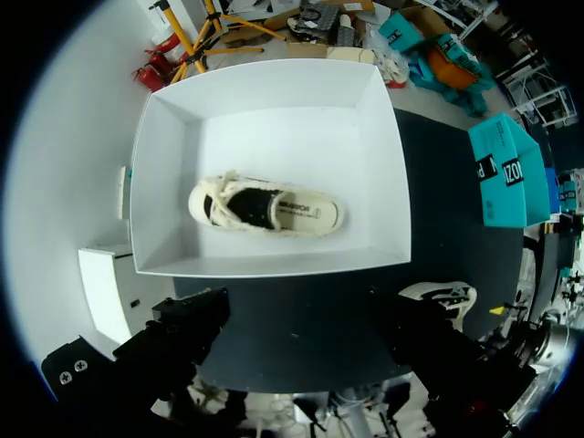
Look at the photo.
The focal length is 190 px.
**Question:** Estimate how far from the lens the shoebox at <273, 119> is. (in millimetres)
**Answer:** 338 millimetres

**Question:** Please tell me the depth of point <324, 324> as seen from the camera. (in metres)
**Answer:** 0.348 metres

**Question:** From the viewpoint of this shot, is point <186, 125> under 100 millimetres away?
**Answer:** no

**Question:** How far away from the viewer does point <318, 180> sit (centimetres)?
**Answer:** 34.2 centimetres

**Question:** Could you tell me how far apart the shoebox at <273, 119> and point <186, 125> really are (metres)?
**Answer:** 0.197 metres

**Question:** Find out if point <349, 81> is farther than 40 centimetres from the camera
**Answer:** no

